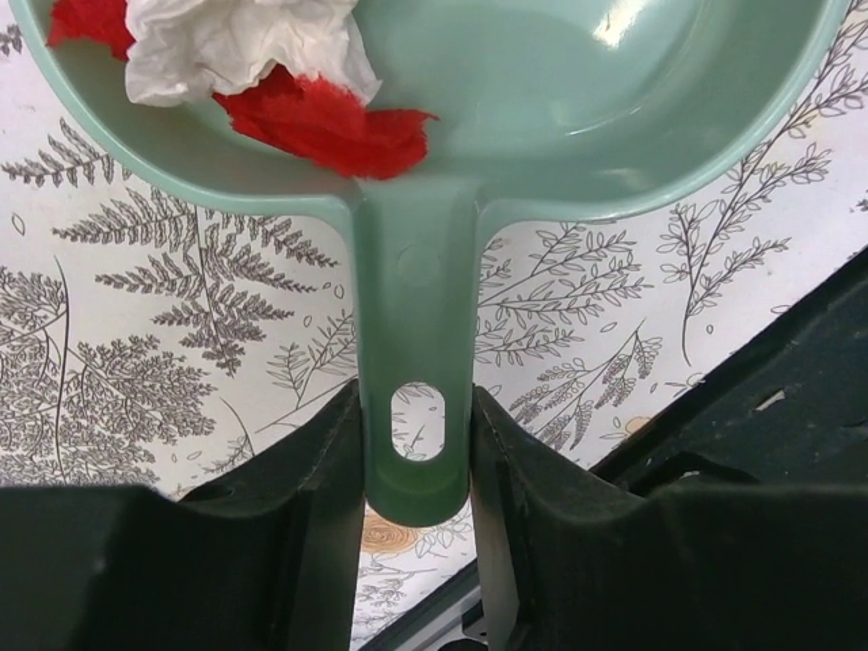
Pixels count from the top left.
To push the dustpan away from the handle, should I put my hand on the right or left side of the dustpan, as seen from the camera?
Left.

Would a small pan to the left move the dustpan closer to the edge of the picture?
Yes.

